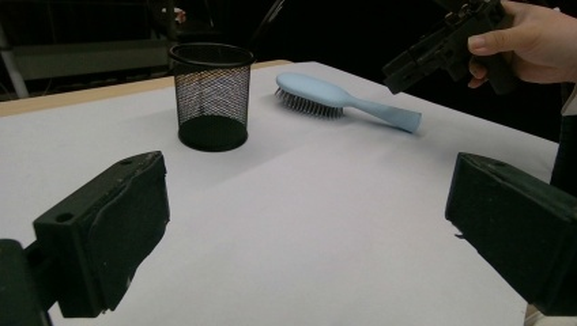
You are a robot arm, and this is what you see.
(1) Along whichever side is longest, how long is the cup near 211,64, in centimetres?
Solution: About 12.6 cm.
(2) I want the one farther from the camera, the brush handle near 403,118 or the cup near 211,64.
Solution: The brush handle.
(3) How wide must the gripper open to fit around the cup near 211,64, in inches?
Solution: About 3.0 in.
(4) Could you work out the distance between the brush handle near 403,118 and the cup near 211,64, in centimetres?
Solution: About 29.5 cm.
